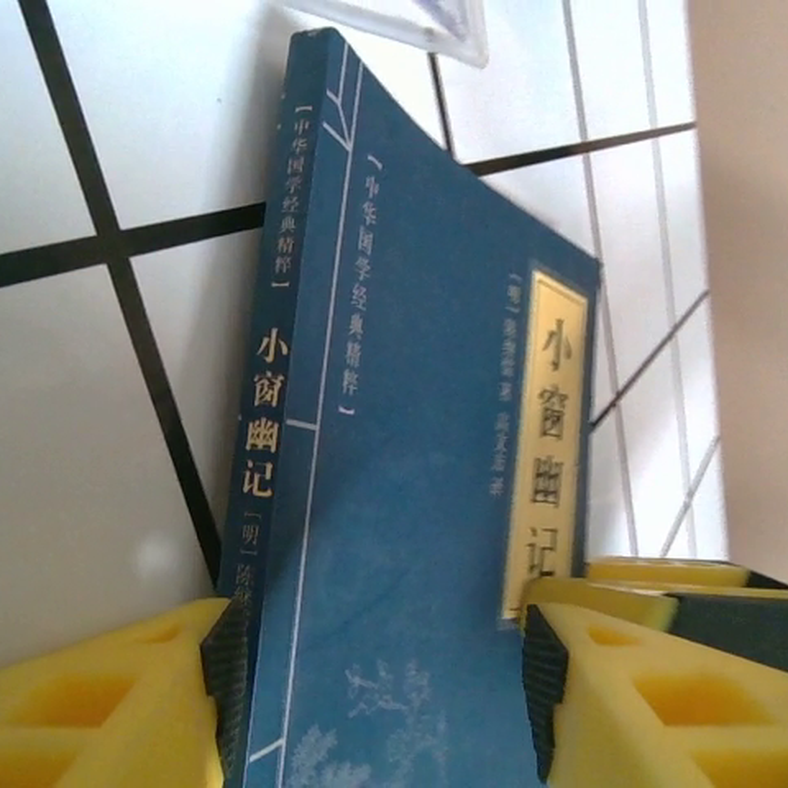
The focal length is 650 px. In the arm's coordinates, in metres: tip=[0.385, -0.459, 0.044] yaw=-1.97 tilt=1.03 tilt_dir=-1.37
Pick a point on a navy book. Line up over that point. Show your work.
Navy book: at (409, 463)
Where the gripper would land: (303, 615)
Error right in the picture ≈ 0.031 m
Error up in the picture ≈ 0.023 m
Picture right, in the arm's axes = (cos(yaw), sin(yaw)) = (cos(-1.97), sin(-1.97)) = (-0.389, -0.921)
Picture up, in the arm's axes = (-sin(yaw), cos(yaw)) = (0.921, -0.389)
Move = error right * picture right + error up * picture up = 0.031 * (-0.389, -0.921) + 0.023 * (0.921, -0.389) = (0.009, -0.037) m
New position = tip + move = (0.385, -0.459) + (0.009, -0.037) = (0.394, -0.496) m
Length of the move = sqrt(0.009^2 + (-0.037)^2) = 0.038 m
Lined up already (within 0.02 m)? 0.038 >= 0.02, so no
